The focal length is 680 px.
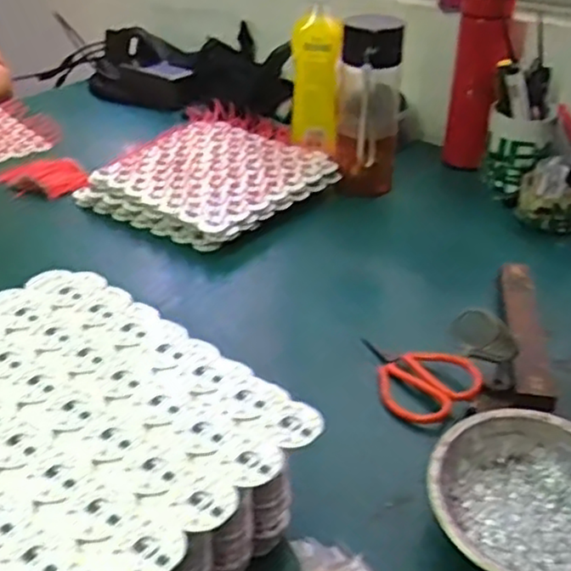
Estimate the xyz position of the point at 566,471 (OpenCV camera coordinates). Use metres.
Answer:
(0.186, 0.123, 0.445)

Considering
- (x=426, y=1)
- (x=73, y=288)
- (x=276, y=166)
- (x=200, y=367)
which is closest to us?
(x=200, y=367)

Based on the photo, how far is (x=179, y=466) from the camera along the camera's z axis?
319 millimetres

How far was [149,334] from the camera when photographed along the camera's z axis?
0.40m

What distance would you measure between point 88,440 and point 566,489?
1.003 ft

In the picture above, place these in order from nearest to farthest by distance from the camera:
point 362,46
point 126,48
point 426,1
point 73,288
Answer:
1. point 73,288
2. point 362,46
3. point 426,1
4. point 126,48

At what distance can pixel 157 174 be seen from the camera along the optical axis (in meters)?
0.82

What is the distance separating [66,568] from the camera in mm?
276

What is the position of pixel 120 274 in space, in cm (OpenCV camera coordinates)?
(-18.6, -1.3, 77.9)

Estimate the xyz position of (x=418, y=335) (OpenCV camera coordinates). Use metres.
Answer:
(0.149, 0.056, 0.756)

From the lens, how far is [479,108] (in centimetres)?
83.5

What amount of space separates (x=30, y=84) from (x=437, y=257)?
0.88m

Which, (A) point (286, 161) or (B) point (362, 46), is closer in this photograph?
(B) point (362, 46)

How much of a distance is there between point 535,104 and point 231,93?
0.45m

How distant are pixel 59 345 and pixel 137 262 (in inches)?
15.25

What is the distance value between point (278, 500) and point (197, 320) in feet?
1.24

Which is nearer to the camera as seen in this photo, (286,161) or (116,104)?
(286,161)

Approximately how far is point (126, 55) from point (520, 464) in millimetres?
961

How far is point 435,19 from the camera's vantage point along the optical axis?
0.89m

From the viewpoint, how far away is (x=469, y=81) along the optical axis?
0.83m

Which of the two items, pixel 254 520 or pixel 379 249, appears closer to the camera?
pixel 254 520

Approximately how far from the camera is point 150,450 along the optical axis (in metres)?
0.33

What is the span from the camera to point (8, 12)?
4.504 feet
